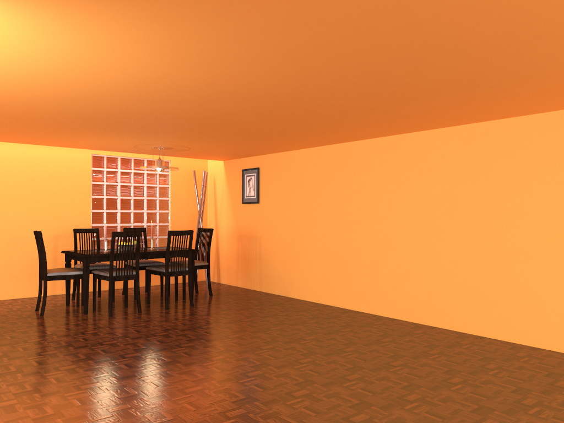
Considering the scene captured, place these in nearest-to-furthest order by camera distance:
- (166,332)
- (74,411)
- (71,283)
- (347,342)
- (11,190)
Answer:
(74,411) → (347,342) → (166,332) → (11,190) → (71,283)

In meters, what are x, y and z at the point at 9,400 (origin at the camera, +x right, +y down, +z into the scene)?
(-1.41, 0.98, 2.52)

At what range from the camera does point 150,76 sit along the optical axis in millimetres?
2659

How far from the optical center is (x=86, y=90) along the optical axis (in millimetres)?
2961

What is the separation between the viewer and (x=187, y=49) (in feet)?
7.26

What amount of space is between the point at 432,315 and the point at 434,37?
2.82m

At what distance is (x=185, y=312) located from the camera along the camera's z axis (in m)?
4.83

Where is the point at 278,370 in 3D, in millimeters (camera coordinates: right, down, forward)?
(-22, 986, 3030)

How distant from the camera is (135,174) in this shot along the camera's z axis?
21.3 ft

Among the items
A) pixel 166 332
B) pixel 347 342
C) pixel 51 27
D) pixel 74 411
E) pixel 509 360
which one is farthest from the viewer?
pixel 166 332

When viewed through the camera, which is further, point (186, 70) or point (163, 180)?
point (163, 180)

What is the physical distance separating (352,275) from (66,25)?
3685 mm

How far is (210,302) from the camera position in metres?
5.38

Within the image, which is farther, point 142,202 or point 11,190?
point 142,202

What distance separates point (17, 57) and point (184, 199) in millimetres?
4618

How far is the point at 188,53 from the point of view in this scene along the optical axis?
2275 mm

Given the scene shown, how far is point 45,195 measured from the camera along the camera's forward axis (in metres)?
5.76

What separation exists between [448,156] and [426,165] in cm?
23

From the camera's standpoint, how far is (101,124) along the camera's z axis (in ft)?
13.4

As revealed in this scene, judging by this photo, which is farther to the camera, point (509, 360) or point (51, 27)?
point (509, 360)

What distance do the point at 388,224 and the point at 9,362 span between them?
3.25m

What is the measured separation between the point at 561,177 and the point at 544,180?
112 millimetres

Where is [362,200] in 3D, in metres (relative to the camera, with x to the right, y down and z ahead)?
(0.80, -0.11, 4.87)
